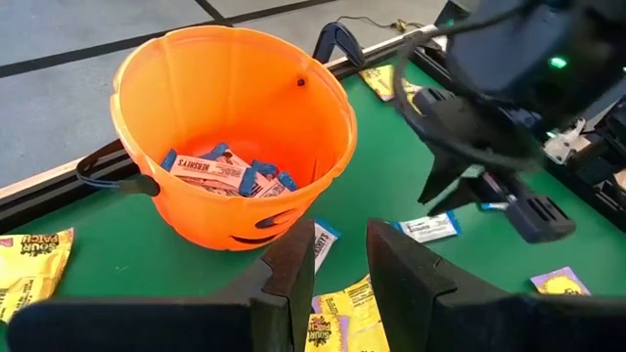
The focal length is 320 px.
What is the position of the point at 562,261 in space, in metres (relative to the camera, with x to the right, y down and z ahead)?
(0.325, 0.108, 0.412)

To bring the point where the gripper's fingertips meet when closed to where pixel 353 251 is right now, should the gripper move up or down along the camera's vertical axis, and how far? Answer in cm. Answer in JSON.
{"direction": "down", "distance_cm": 5.8}

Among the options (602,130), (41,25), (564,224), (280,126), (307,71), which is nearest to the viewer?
(564,224)

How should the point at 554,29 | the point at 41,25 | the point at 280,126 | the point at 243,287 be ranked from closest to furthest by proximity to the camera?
the point at 243,287, the point at 554,29, the point at 280,126, the point at 41,25

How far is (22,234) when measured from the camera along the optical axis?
0.26 meters

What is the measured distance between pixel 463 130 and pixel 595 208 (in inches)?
16.94

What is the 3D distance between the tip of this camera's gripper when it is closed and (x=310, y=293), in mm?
28

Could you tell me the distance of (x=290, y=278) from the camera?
6.4 centimetres

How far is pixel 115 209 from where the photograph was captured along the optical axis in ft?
0.97

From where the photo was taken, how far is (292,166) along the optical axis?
34.4 centimetres

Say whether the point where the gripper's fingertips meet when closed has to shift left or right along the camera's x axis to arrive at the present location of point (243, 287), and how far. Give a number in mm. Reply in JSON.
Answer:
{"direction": "left", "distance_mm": 24}

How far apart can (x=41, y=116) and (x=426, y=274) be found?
167.2 centimetres

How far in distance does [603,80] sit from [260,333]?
9.75 inches

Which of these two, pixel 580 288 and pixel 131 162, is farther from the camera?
pixel 580 288

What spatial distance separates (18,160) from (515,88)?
153.9cm

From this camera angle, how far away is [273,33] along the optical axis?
205.9 cm

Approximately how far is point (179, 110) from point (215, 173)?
0.07m

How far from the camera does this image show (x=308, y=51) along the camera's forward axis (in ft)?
6.72

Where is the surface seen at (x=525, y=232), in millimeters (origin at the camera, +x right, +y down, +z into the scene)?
(157, 40, 235)

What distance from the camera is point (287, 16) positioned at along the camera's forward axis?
7.309ft

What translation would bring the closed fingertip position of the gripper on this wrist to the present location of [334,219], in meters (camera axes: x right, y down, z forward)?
(0.011, 0.026, 0.244)

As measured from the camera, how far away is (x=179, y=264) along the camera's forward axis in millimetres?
283

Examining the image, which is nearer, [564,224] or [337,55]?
[564,224]

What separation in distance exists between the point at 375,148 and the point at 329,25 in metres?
0.23

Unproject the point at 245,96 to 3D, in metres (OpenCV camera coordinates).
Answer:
(-0.072, -0.086, 0.329)

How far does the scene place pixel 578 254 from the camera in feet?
1.40
